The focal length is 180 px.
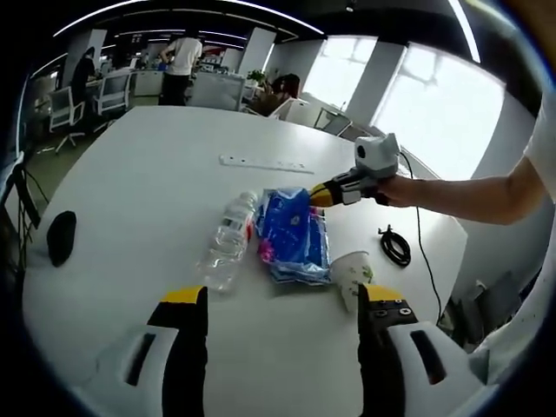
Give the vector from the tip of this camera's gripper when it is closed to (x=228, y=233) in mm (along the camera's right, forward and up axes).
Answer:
(-67, 98, 17)

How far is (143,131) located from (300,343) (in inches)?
27.42

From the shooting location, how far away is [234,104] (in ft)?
4.609

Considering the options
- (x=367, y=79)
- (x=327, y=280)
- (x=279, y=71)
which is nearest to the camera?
(x=327, y=280)

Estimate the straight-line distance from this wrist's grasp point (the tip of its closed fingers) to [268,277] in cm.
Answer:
14.0

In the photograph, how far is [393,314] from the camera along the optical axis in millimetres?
67

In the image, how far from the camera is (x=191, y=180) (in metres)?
0.353

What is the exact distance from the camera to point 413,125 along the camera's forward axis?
6.265 ft

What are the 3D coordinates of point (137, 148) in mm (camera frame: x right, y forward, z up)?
(-399, 367, 160)

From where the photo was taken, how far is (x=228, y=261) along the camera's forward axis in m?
0.209

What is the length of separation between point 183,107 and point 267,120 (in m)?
0.462

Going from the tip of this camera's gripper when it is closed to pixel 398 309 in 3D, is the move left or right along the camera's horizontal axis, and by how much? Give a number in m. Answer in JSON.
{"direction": "right", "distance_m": 0.062}

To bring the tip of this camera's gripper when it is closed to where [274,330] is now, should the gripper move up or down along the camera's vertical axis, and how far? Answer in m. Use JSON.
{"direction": "down", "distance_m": 0.106}

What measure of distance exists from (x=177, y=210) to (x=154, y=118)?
22.18 inches

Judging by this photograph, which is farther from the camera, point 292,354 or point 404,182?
point 404,182

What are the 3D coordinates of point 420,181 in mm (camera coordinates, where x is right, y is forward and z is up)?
(269, 283, 51)

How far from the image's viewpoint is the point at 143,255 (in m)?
0.197

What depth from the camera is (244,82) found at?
134.3 centimetres

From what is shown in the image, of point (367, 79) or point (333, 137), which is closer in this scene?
point (333, 137)

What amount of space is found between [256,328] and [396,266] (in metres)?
0.355

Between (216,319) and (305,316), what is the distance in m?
0.120

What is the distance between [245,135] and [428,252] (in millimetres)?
798

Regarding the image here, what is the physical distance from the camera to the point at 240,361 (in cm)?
14.8

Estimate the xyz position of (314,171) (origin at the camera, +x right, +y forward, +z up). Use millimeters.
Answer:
(102, 590, 117)

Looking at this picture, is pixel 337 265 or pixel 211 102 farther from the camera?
pixel 211 102

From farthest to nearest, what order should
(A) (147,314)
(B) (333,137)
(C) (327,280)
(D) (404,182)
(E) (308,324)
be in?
(B) (333,137) → (D) (404,182) → (C) (327,280) → (E) (308,324) → (A) (147,314)

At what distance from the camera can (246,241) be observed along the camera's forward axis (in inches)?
9.29
